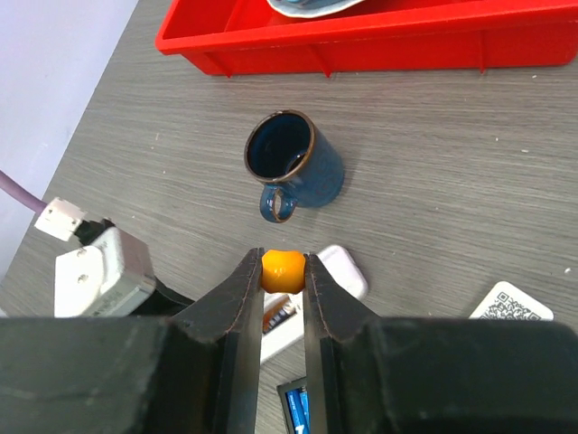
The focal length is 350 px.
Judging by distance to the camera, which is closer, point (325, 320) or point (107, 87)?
point (325, 320)

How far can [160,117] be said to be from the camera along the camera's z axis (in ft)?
1.669

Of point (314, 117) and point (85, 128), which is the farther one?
point (85, 128)

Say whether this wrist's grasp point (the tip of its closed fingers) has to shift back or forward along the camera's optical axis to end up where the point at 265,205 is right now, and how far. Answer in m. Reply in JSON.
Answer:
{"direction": "forward", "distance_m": 0.127}

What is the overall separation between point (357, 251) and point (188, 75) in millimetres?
371

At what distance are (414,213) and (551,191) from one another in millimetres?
94

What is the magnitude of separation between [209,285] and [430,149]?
0.823 ft

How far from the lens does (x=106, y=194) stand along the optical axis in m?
0.517

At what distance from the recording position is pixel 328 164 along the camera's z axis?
11.18 inches

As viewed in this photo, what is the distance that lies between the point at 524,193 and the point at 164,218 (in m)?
0.374

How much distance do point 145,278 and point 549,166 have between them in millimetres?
279

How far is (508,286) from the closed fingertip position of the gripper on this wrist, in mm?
162

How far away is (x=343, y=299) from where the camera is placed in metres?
0.093

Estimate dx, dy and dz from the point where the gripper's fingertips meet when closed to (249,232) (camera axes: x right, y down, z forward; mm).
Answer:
(-39, -1, 215)

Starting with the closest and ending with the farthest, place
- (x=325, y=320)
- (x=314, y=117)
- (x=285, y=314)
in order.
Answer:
(x=325, y=320)
(x=285, y=314)
(x=314, y=117)

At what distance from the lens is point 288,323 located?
11.56 inches

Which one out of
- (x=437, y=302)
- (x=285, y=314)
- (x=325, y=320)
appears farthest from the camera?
(x=285, y=314)

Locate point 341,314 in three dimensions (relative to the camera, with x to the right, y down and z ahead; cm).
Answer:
(1.2, 2.3, 8.2)

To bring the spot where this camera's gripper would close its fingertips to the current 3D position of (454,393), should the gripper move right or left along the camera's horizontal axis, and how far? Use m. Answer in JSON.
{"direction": "right", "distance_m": 0.017}

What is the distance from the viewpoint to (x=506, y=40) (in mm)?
250

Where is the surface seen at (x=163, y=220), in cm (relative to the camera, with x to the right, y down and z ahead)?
(-15.8, 0.4, 43.7)

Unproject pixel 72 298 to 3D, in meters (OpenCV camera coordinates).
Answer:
(-0.108, 0.041, 0.173)

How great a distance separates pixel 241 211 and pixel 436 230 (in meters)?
0.197

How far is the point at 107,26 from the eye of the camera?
26.61 inches

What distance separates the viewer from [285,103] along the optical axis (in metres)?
0.396

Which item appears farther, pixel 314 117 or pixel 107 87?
pixel 107 87

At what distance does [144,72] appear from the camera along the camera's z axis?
0.570 meters
